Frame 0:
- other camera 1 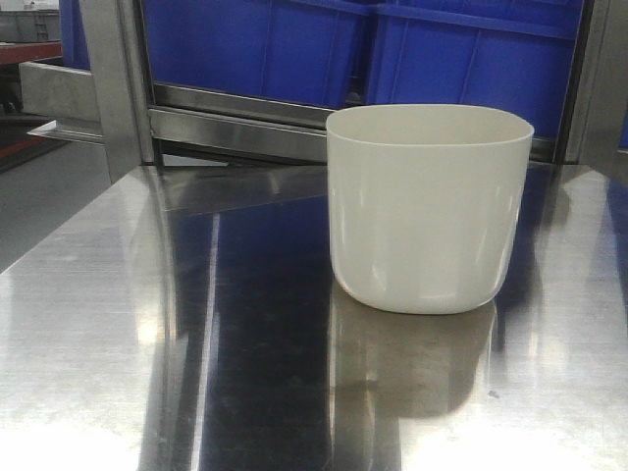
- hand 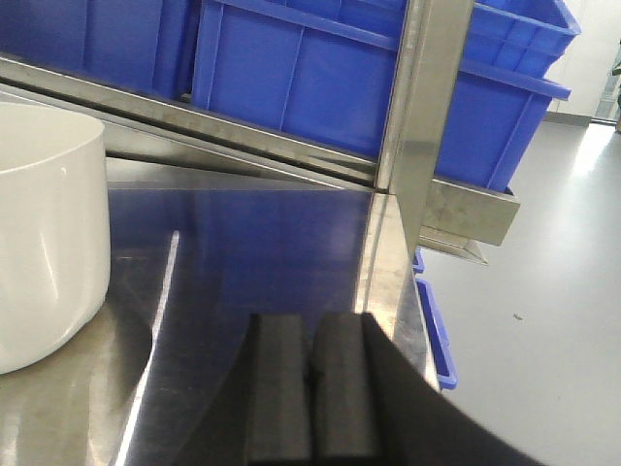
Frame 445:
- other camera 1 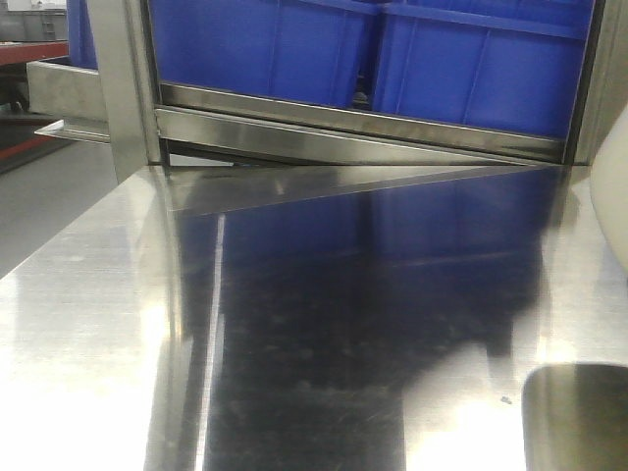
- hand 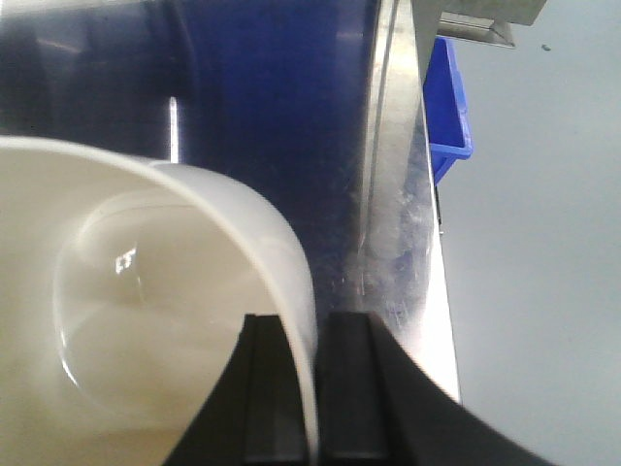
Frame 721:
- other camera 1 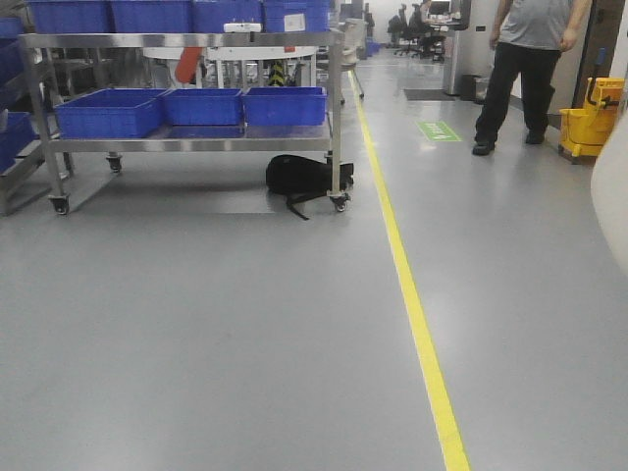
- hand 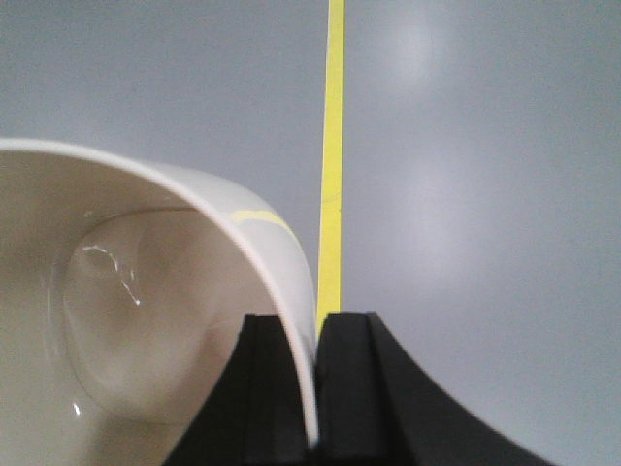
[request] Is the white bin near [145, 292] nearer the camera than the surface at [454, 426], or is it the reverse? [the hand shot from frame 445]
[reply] The surface at [454, 426]
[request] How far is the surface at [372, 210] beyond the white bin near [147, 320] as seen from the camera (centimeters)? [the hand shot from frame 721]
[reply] 108.3 centimeters
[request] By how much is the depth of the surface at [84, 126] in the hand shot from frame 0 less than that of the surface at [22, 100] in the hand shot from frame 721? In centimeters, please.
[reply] 127.2 centimeters
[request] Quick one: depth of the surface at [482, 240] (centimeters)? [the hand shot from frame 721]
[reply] 120.2 centimeters
